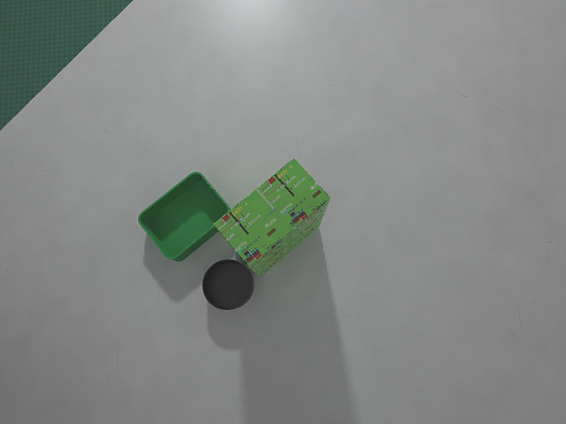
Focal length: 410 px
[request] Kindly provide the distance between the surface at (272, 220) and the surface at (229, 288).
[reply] About 0.182 m.
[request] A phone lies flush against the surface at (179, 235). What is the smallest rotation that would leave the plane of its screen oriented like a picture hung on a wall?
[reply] About 90 deg.
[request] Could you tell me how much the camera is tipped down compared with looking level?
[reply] About 78 deg.
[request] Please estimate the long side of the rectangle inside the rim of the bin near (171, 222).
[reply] About 0.097 m.
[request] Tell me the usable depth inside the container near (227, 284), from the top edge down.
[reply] About 0.029 m.
